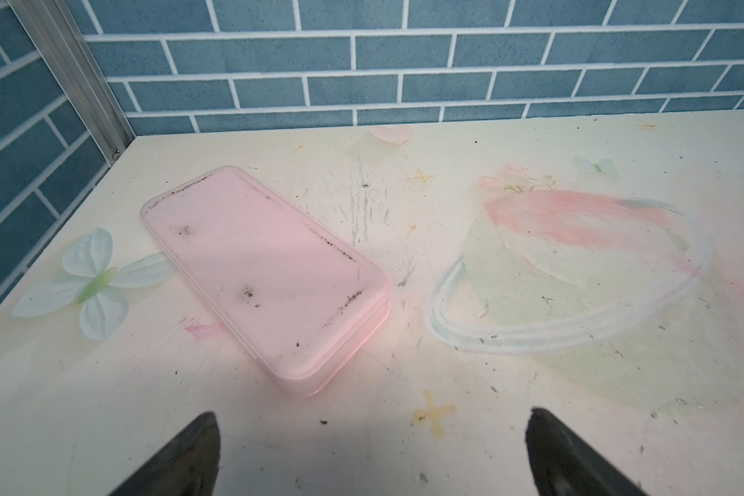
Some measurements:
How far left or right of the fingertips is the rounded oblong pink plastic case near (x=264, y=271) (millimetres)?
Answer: 67 mm left
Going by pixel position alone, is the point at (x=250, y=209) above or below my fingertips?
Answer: above
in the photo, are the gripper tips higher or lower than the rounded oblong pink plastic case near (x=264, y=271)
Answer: lower
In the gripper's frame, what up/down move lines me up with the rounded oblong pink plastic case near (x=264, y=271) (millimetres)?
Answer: 20 mm down
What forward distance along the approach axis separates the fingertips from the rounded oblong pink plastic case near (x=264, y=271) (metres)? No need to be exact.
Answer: 0.11 m
